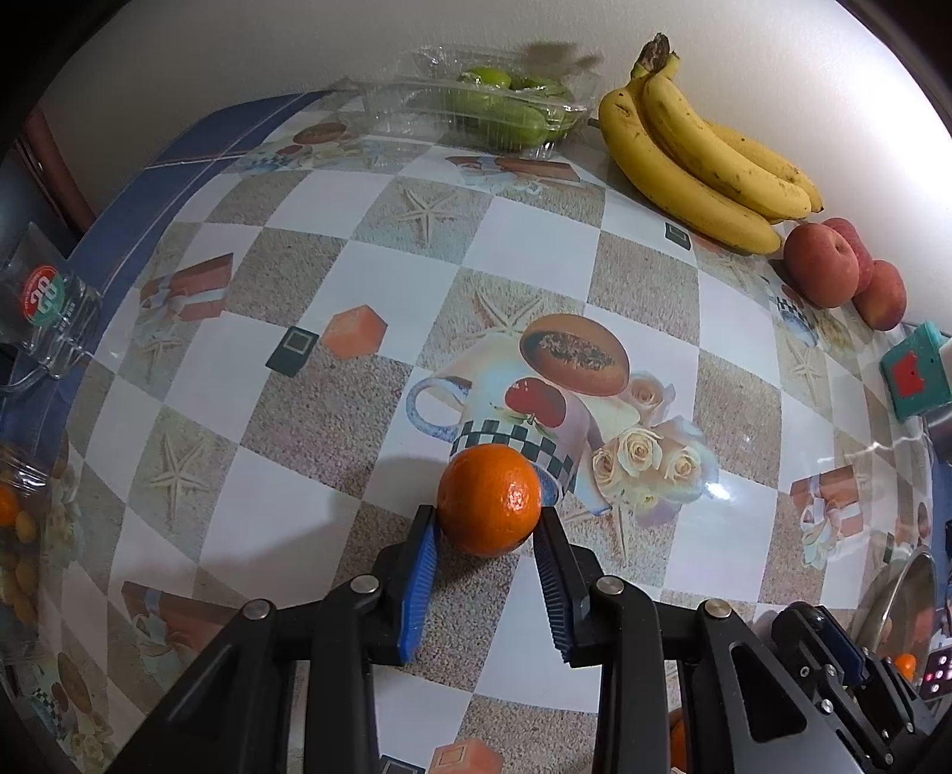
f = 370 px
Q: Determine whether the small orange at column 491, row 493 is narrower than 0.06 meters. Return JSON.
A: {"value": true}
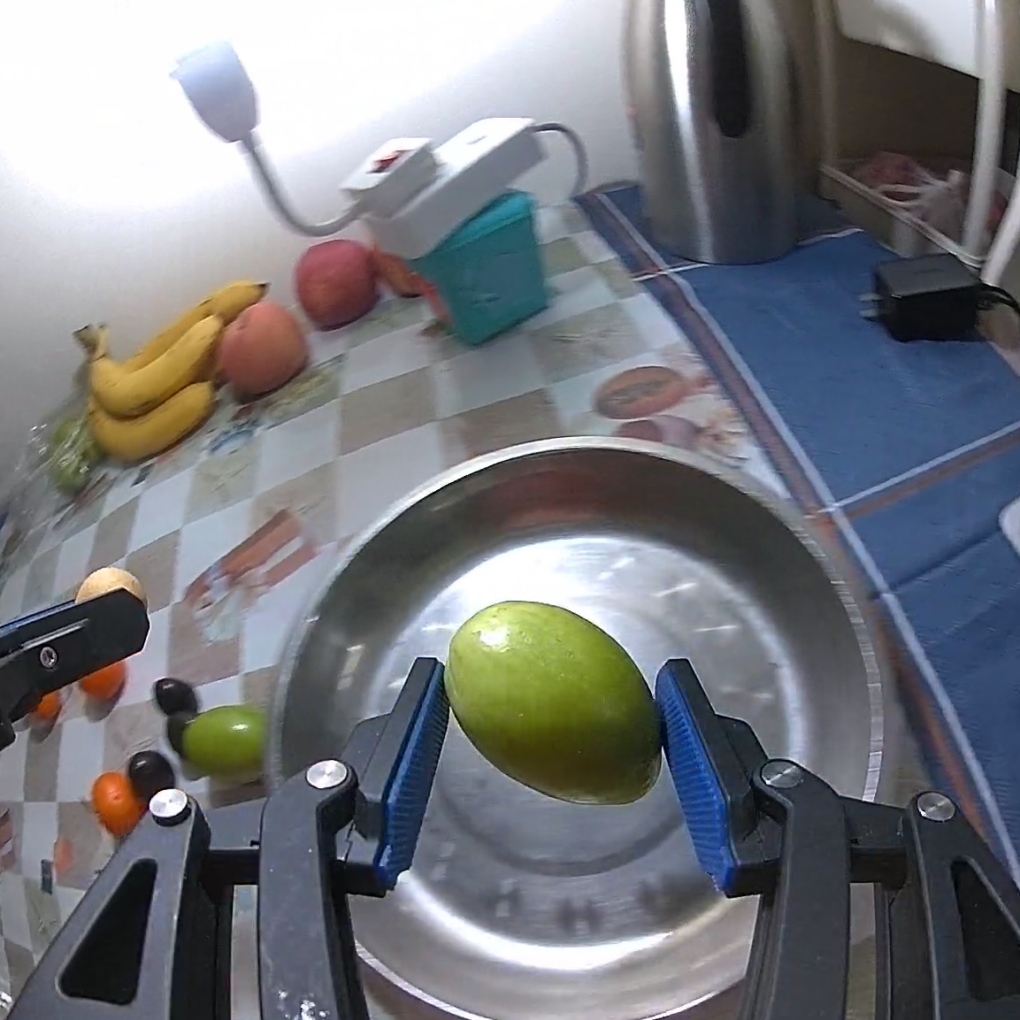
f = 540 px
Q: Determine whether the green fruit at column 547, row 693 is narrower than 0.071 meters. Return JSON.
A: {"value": true}
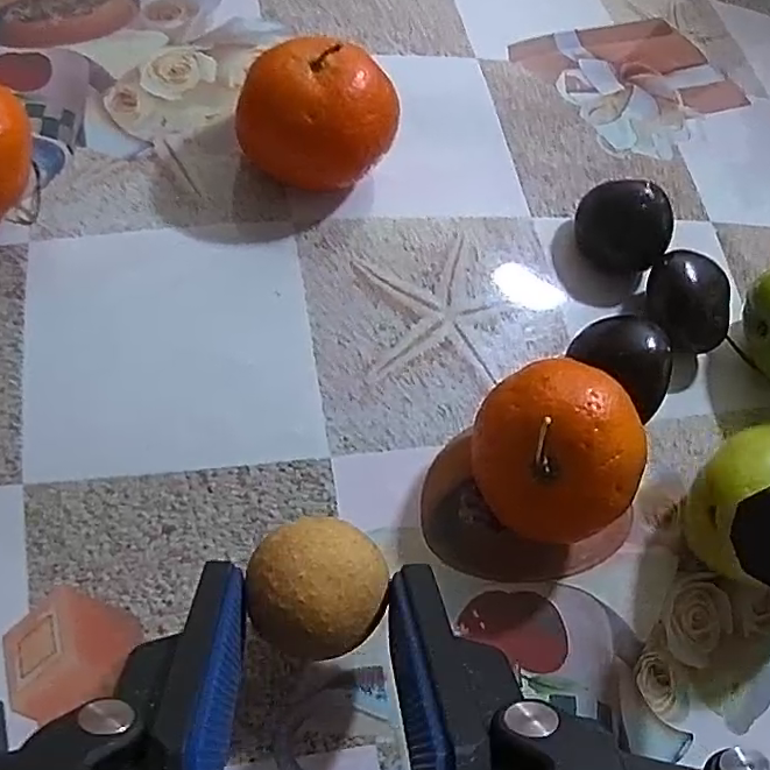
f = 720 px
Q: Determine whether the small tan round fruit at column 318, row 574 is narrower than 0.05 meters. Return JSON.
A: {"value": true}
